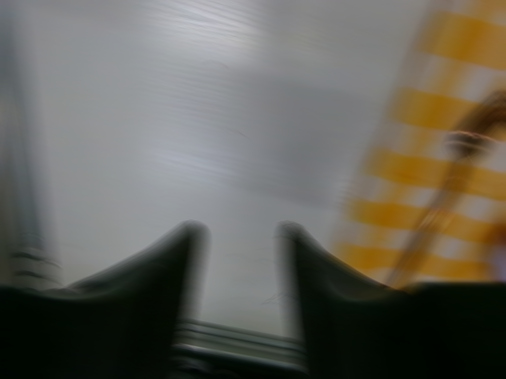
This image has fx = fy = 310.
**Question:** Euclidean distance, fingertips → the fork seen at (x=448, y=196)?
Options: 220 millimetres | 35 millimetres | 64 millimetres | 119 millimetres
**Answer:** 220 millimetres

